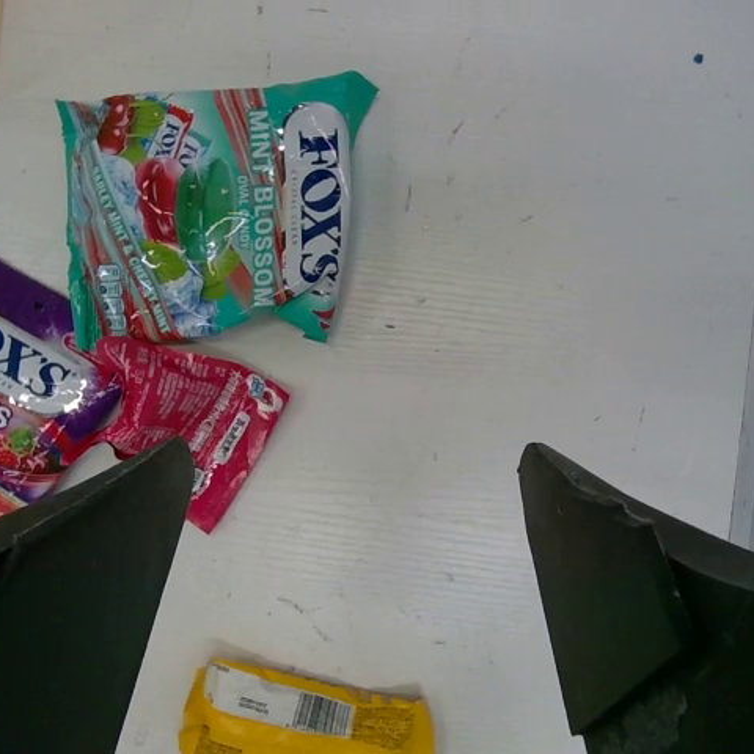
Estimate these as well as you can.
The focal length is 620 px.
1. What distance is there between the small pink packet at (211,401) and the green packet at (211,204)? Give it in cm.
10 cm
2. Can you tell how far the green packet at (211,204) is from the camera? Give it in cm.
30 cm
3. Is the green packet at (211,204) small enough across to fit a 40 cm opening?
yes
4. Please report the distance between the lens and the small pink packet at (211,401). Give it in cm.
33 cm
